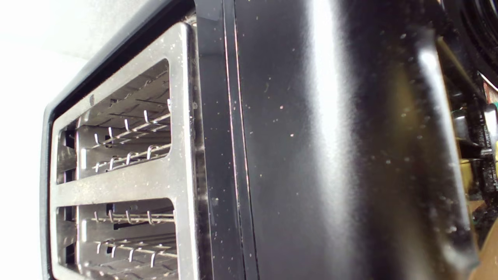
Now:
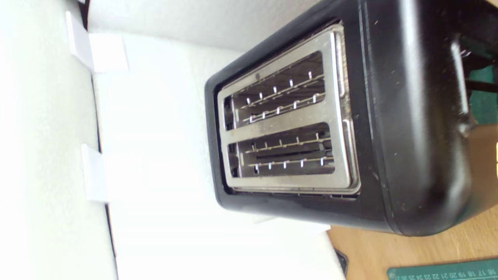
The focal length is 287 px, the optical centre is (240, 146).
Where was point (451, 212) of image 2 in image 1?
out of view
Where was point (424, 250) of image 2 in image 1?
out of view
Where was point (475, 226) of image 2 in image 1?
out of view
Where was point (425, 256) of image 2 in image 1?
out of view
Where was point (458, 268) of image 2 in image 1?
out of view
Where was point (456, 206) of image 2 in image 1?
out of view
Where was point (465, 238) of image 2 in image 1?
out of view
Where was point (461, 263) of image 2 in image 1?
out of view
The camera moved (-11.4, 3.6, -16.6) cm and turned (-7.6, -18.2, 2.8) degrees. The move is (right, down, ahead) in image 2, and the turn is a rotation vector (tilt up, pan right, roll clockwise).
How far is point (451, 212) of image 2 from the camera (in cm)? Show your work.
Match in image 1: out of view, so can't triangulate
Estimated depth ≈ 21.3 cm
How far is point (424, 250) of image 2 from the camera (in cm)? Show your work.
Match in image 1: out of view, so can't triangulate
Estimated depth ≈ 43.3 cm
